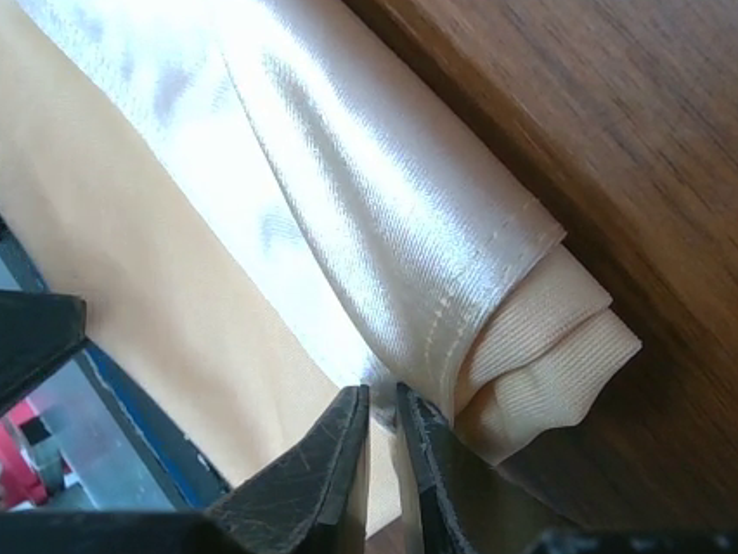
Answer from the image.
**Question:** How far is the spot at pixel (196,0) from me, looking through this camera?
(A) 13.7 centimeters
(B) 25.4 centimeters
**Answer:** A

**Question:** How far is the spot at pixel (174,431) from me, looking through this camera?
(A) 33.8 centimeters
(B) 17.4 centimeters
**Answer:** A

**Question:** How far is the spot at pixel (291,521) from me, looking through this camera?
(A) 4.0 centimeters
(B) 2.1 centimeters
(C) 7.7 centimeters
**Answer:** C

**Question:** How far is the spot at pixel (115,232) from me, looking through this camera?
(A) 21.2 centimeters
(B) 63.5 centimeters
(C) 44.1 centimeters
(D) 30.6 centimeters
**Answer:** A

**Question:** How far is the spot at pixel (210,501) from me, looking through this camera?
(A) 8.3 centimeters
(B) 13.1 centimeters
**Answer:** A

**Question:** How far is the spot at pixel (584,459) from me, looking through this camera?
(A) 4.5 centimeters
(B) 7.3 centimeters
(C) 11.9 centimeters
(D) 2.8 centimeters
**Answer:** C

